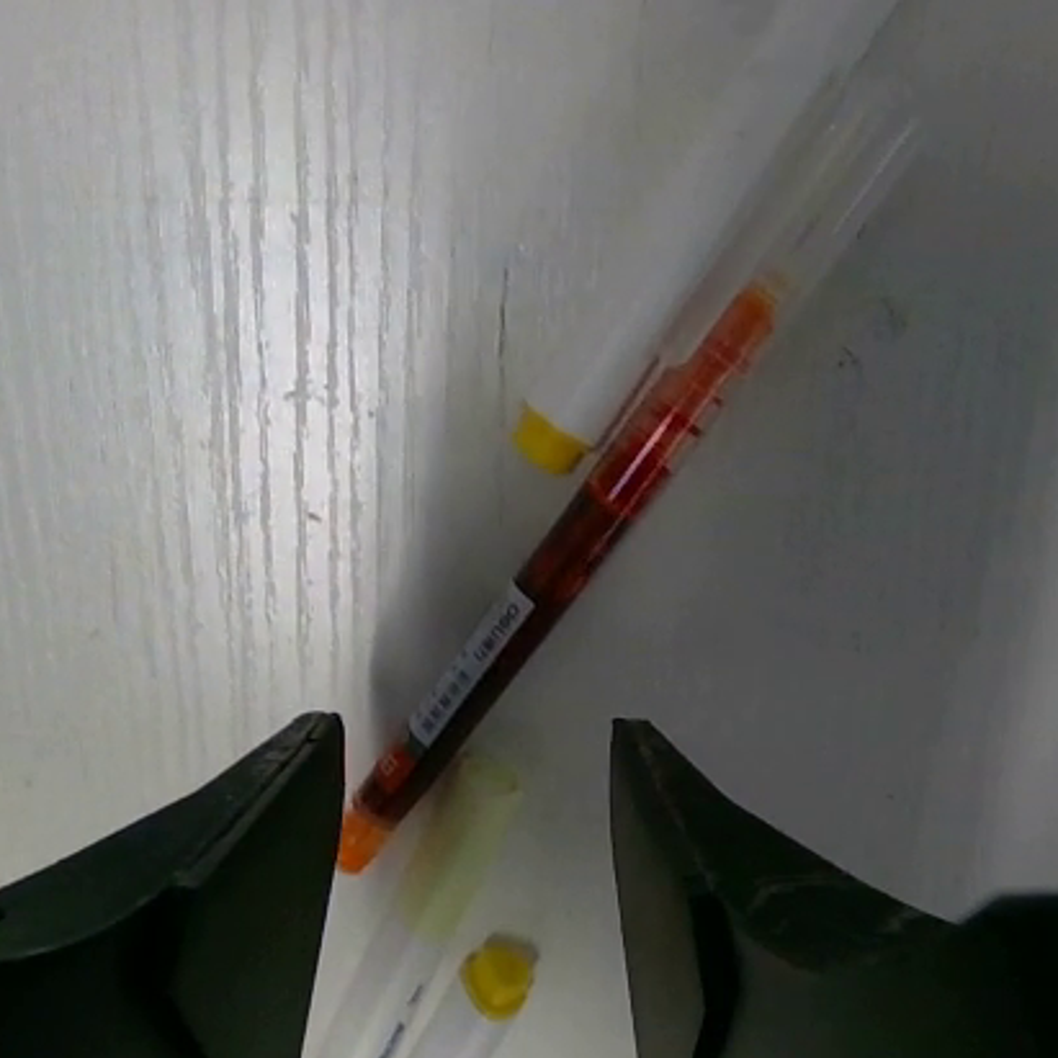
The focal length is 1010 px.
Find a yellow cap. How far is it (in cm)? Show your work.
Position in the image: (495, 976)
Edges: (487, 1014), (506, 937)
Size in the image = sqrt((506 - 487)^2 + (1014 - 937)^2) = 79 px
Physical size ≈ 1.4 cm
Depth = focal length * physical size / size in the image = 1010 * 1.4 / 79 = 17.9 cm
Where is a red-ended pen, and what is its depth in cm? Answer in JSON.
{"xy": [822, 199], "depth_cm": 14.2}
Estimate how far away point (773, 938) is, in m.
0.068
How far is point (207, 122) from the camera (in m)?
0.143
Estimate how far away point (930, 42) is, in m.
0.136
